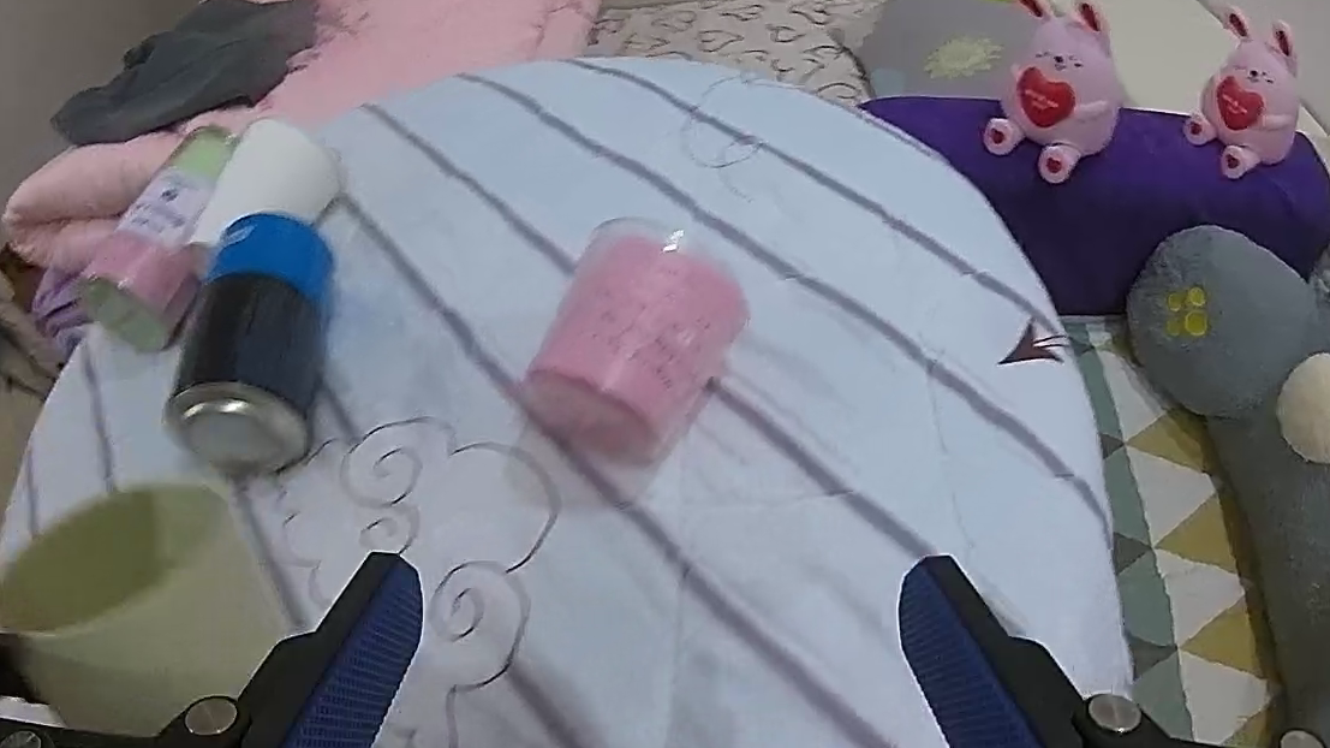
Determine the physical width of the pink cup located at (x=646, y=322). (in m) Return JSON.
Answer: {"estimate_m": 0.058}
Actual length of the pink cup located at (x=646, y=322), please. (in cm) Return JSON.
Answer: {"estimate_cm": 8.2}
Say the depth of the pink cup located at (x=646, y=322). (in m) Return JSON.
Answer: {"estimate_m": 0.249}
